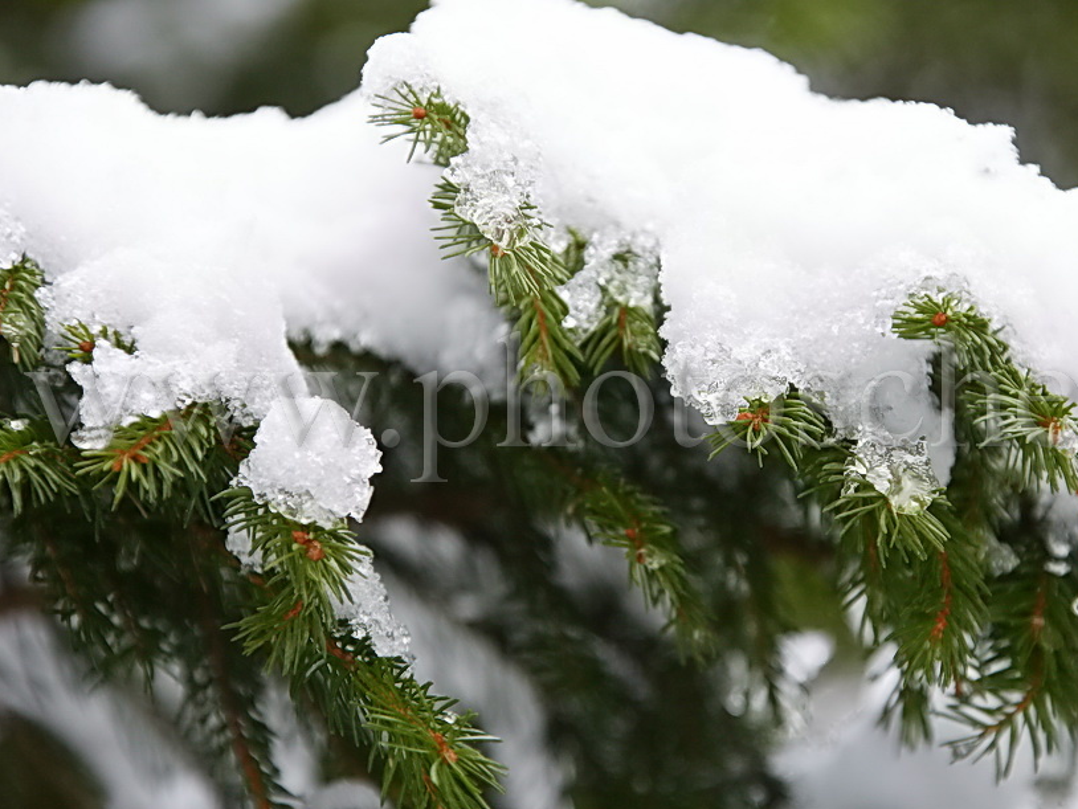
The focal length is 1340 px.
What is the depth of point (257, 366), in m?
0.320
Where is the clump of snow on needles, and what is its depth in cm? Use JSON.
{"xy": [310, 461], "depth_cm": 30.1}
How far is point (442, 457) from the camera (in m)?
0.377
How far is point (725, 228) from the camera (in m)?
0.333
